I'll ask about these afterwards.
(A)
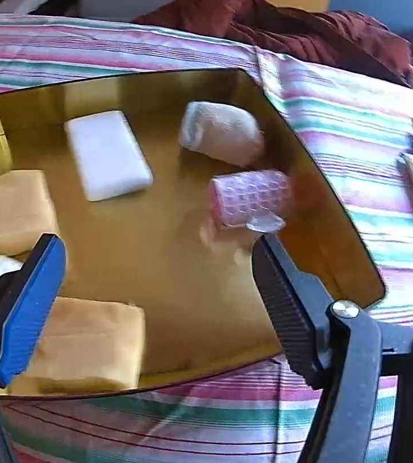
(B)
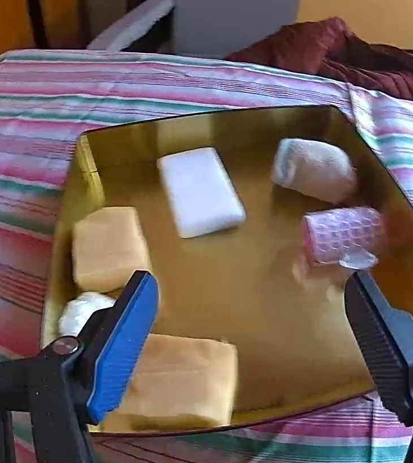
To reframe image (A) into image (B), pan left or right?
left
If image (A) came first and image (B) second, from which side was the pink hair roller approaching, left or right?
left
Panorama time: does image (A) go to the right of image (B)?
yes
